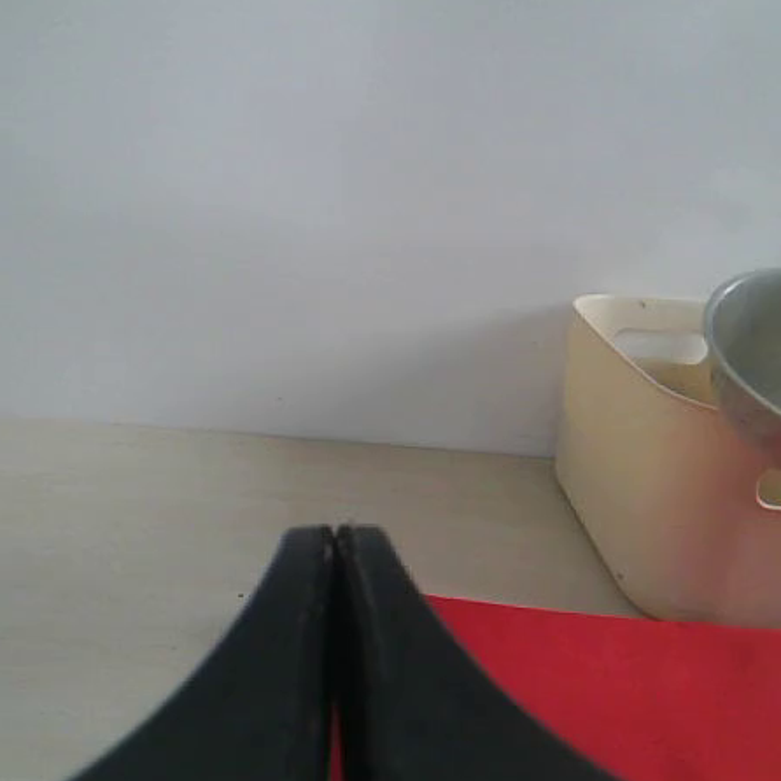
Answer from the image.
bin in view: yes
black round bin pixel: not found
